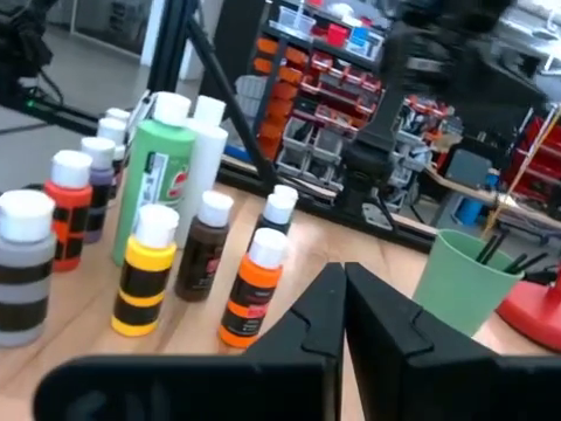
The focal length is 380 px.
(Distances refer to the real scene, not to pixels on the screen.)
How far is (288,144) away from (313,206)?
65.54 inches

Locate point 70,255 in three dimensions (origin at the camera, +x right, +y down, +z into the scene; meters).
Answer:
(-0.176, 0.038, 0.330)

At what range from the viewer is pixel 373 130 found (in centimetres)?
60.9

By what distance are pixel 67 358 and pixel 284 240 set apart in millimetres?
166

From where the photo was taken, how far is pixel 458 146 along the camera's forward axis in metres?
2.05

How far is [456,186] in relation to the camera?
6.770 feet

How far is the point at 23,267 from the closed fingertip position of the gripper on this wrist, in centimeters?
21.0

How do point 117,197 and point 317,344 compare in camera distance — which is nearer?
point 317,344

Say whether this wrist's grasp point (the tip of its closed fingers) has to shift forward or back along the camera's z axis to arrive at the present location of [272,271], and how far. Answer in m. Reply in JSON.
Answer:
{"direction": "forward", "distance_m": 0.186}

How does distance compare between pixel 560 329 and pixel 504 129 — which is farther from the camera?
pixel 504 129

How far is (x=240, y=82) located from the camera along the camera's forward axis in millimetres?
2555

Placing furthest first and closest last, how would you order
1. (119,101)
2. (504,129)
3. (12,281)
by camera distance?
1. (504,129)
2. (119,101)
3. (12,281)

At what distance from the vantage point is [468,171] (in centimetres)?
207.5

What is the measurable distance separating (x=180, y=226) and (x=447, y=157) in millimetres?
2056

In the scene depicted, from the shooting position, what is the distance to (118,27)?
4.77 m

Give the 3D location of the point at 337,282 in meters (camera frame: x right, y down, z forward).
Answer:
(0.013, 0.017, 0.088)

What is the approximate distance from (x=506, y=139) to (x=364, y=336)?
464.9 centimetres

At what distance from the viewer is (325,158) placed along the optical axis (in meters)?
2.30

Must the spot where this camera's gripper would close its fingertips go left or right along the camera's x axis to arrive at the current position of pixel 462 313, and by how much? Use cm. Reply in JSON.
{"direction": "right", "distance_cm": 15.2}

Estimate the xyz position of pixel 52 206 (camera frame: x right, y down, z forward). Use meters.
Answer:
(-0.137, -0.002, 0.237)

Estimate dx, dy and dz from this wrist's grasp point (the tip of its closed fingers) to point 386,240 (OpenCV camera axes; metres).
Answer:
(0.168, 0.033, 0.546)

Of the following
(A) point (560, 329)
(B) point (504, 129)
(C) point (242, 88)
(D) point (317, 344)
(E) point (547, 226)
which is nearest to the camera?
(D) point (317, 344)

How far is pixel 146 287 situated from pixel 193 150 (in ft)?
0.50

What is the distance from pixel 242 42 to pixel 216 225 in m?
3.73

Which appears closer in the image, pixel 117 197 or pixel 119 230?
pixel 119 230

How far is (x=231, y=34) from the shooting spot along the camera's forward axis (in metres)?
3.70

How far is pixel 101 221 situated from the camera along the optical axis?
38.1cm
